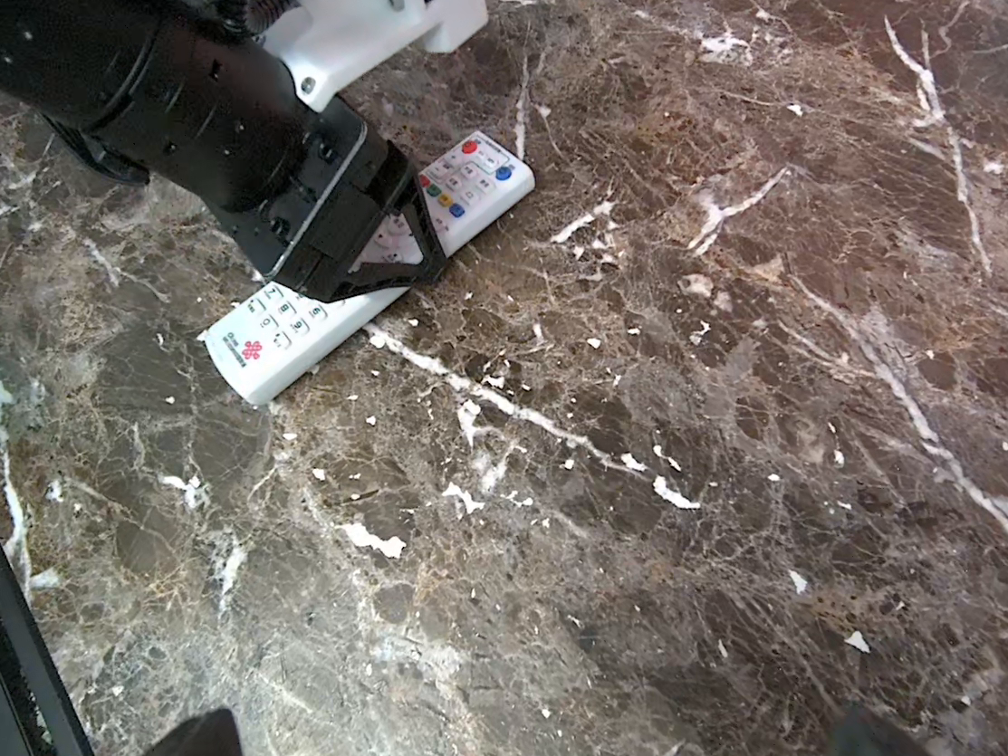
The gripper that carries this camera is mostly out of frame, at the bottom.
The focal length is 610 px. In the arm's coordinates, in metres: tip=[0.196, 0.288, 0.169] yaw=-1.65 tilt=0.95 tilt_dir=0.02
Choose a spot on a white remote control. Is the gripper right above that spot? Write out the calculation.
White remote control: at (279, 329)
Where the gripper would land: (576, 743)
Offset right in the image ~ -0.140 m
Offset up in the image ~ 0.173 m
Image right, in the arm's axes = (cos(yaw), sin(yaw)) = (cos(-1.65), sin(-1.65)) = (-0.079, -0.997)
Image up, in the arm's axes = (-sin(yaw), cos(yaw)) = (0.997, -0.079)
Move = offset right * image right + offset up * image up = -0.140 * (-0.079, -0.997) + 0.173 * (0.997, -0.079) = (0.184, 0.126) m
New position = tip + move = (0.196, 0.288) + (0.184, 0.126) = (0.380, 0.414) m
Length of the move = sqrt(0.184**2 + 0.126**2) = 0.223 m
Lined up (within 0.02 m)? 0.223 >= 0.02, so no
